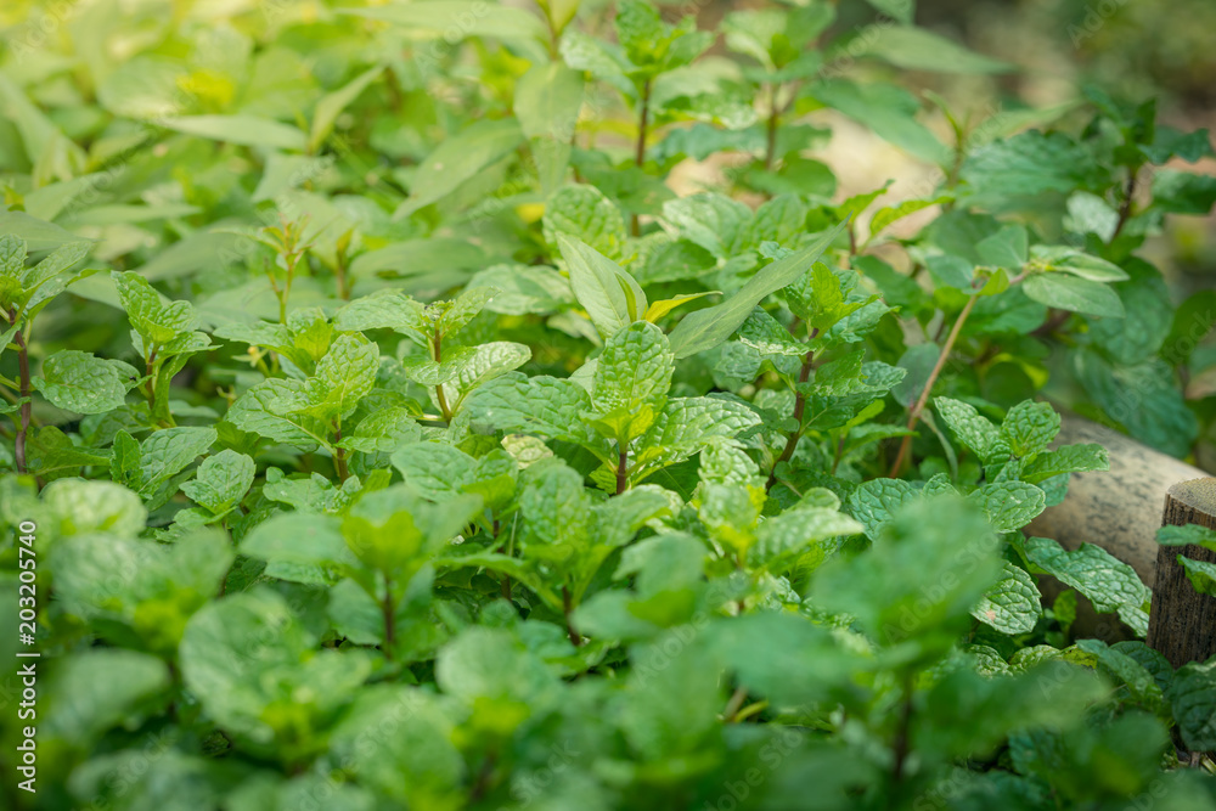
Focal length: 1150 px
Checking: how far is the wooden log @ (1114, 499) from the green mint leaf @ (743, 300)?
[1] 0.43m
[2] 0.22m
Answer:
2
i need the depth for the surface at (818, 410)
[1] 0.22m
[2] 0.46m
[3] 0.94m
Answer:
2
What's the camera's distance to the wooden log @ (1114, 499)?
[1] 0.32m
[2] 0.20m
[3] 0.52m
Answer:
3
Is the plant stem @ (929, 383) farther from the camera than the green mint leaf @ (743, 300), or is it the other way around?
[1] the green mint leaf
[2] the plant stem
Answer:
2
Which of the two, the surface at (783, 224) or the surface at (134, 581), is further from the camera?
[1] the surface at (783, 224)
[2] the surface at (134, 581)
Answer:
1
Estimate the camera's range to the surface at (355, 679).
[1] 0.57m
[2] 0.32m
Answer:
2
